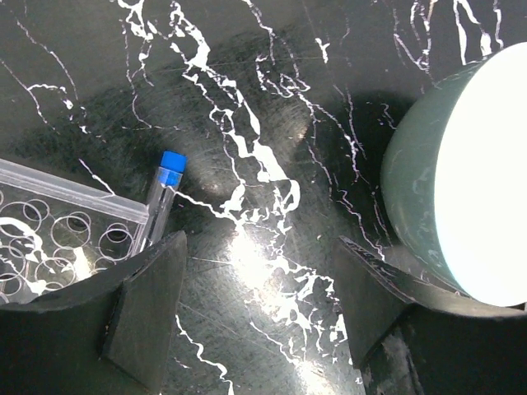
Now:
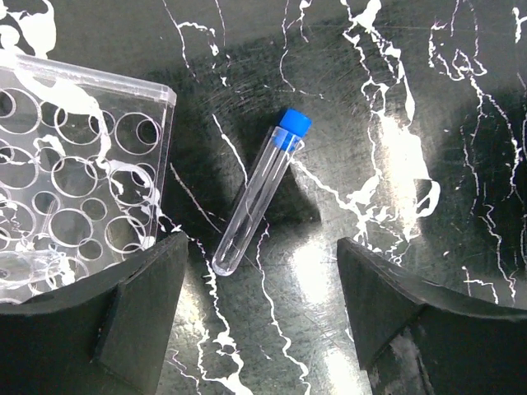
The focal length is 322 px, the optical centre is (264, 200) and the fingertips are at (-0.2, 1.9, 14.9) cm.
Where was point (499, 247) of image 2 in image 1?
[360, 222]
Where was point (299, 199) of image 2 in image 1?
[178, 218]
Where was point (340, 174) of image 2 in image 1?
[209, 189]
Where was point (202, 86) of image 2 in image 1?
[63, 137]
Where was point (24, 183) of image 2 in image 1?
out of view
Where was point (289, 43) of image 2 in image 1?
[137, 89]
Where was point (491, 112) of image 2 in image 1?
[322, 117]
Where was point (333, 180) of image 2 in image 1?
[204, 196]
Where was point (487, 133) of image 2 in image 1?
[324, 134]
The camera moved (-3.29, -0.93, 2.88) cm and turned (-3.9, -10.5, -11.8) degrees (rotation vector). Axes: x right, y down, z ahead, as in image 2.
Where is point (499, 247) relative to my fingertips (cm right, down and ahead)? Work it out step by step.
Same point in image 1: (360, 222)
Lens distortion: small
With the camera's turn undone = (360, 222) rotated by (3.9, 10.5, 11.8) degrees = (423, 228)
Disparity in x = 423 - 499 = -76 px
Pixels from centre = 423 - 264 = 159 px
Depth = (focal length * move right - pixels from centre * move ahead) / disparity = (322 * (-3.29) - 159 * 2.88) / (-76) = (-1059.38 - 457.92) / (-76) = -1517.3 / (-76) = 20.0 cm
Right of the camera ~ 14.8 cm
Down from the camera ~ 2.9 cm
Offset = (right, down, depth) - fingertips = (14.8, 2.9, 20.0) - (-0.2, 1.9, 14.9) = (15.0, 1.0, 5.1) cm
Between the fingers? no
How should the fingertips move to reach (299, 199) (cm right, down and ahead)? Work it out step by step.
Same point in image 1: (178, 218)
Lens distortion: small
With the camera's turn undone = (178, 218) rotated by (3.9, 10.5, 11.8) degrees = (239, 184)
Disparity in x = 239 - 299 = -60 px
Pixels from centre = 239 - 264 = -25 px
Depth = (focal length * move right - pixels from centre * move ahead) / disparity = (322 * (-3.29) - (-25) * 2.88) / (-60) = (-1059.38 - (-72)) / (-60) = -987.38 / (-60) = 16.5 cm
Right of the camera = (x - centre x) * depth / focal length = (299 - 264) * 16.5 / 322 = 1.8 cm
Down from the camera = (y - centre y) * depth / focal length = (199 - 200) * 16.5 / 322 = -0.1 cm
Offset = (right, down, depth) - fingertips = (1.8, -0.1, 16.5) - (-0.2, 1.9, 14.9) = (2.0, -2.0, 1.6) cm
Between the fingers? no
